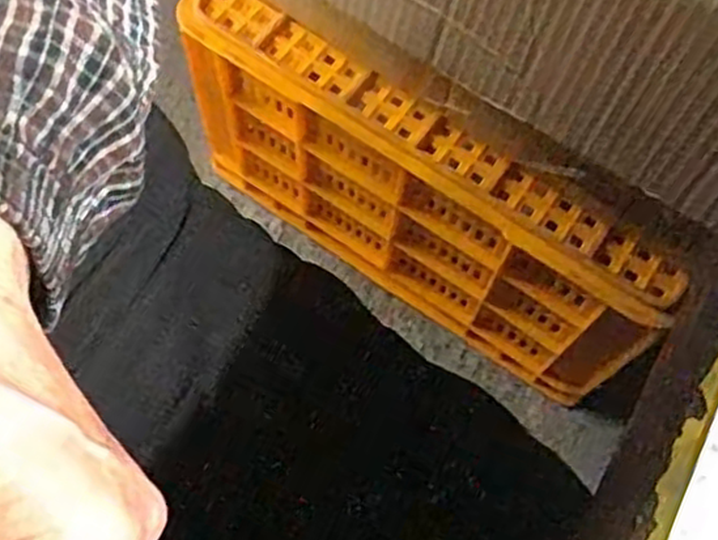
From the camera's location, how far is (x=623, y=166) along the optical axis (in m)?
0.46

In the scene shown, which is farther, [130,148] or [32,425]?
[130,148]

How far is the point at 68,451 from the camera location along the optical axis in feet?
0.51

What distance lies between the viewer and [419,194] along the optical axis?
0.67 metres

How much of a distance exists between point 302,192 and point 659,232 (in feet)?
1.20

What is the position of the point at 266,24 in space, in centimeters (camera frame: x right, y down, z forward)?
(-8.0, -21.1, 66.4)

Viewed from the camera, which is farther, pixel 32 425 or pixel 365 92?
pixel 365 92

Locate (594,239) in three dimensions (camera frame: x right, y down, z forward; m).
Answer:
(0.181, -0.023, 0.597)

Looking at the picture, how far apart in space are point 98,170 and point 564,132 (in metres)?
0.31

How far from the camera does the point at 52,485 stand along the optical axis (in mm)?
149

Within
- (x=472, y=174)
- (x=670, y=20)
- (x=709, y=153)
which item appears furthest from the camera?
(x=472, y=174)

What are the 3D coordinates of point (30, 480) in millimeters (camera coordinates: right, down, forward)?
(-62, 40, 147)

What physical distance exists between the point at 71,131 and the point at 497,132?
1.431 feet

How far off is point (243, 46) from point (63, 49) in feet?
1.52

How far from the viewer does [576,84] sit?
0.43 m

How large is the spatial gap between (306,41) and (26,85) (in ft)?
1.59

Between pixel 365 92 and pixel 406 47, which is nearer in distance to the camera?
pixel 406 47

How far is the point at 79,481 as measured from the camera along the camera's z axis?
152mm

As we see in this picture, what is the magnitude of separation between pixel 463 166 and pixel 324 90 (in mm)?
130

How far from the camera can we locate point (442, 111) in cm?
60.7

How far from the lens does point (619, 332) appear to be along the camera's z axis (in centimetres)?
72.2

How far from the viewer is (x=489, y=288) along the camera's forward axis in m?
0.70

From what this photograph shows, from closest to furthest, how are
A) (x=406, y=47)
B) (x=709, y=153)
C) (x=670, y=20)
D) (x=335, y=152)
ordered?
(x=670, y=20) < (x=709, y=153) < (x=406, y=47) < (x=335, y=152)
